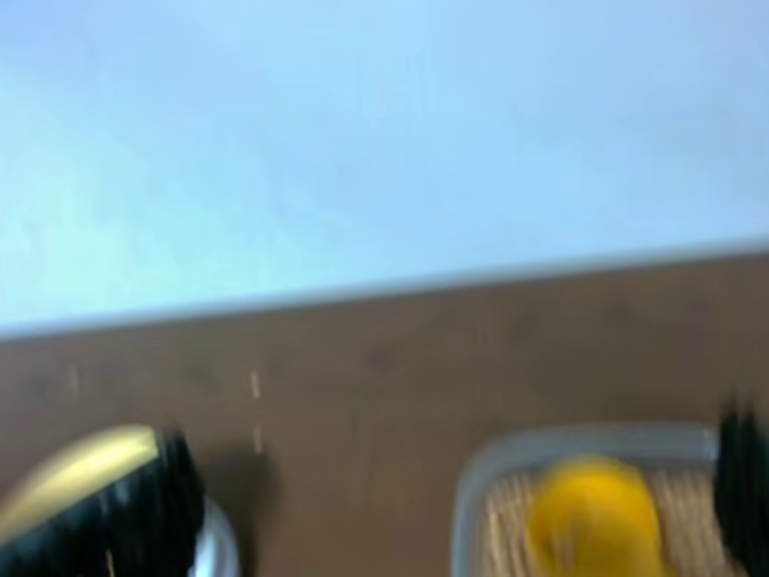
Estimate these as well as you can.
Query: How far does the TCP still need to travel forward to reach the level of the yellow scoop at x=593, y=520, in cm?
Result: About 11 cm, forward only.
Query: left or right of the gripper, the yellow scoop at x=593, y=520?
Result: For the yellow scoop at x=593, y=520, it's right.
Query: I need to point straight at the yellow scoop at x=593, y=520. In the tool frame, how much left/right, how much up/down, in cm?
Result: You'd move 8 cm to the right and 14 cm down.
